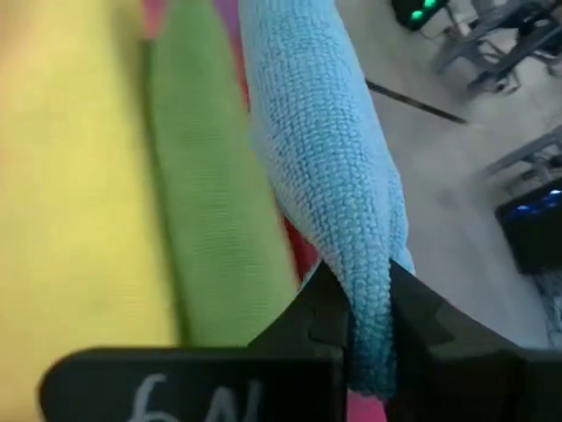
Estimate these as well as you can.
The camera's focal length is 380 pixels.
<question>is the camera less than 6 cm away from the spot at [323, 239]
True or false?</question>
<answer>false</answer>
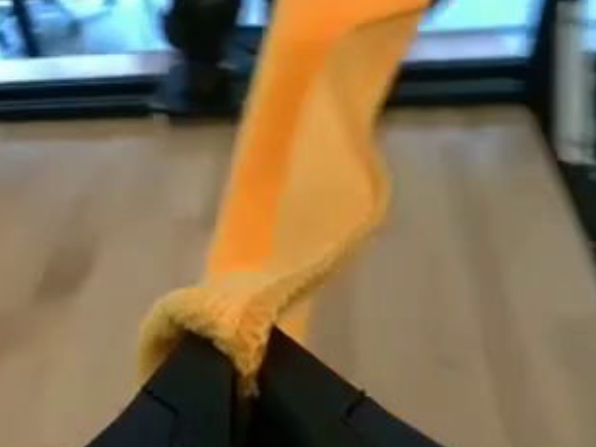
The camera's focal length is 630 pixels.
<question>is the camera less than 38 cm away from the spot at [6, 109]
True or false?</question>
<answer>false</answer>
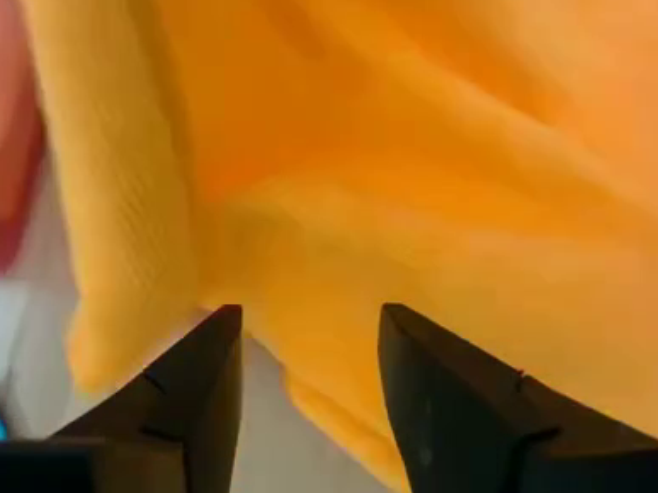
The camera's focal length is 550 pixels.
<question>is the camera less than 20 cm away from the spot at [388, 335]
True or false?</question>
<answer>true</answer>
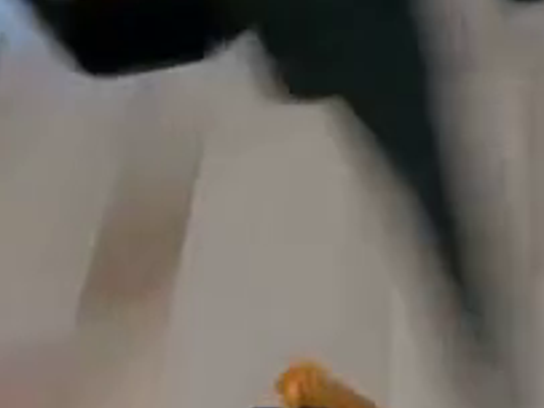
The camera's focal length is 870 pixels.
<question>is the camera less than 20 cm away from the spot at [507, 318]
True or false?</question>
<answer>false</answer>
